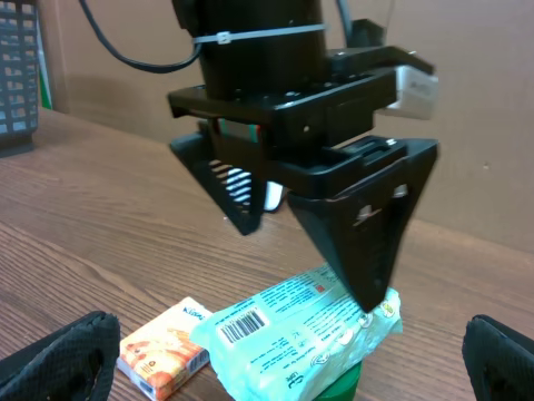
<question>Give the vertical distance between the gripper's pointing direction and the packet near x=160, y=360 in the hand-mounted camera view. I need it in cm.</question>
<answer>15.0 cm down.</answer>
<question>Measure the sideways offset of the packet near x=160, y=360 from the jaws. I need it in cm.</question>
<answer>9.9 cm left.</answer>
<question>Fingertips to the barcode label near x=240, y=328, what's the distance? I need it in cm.</question>
<answer>10.5 cm.</answer>
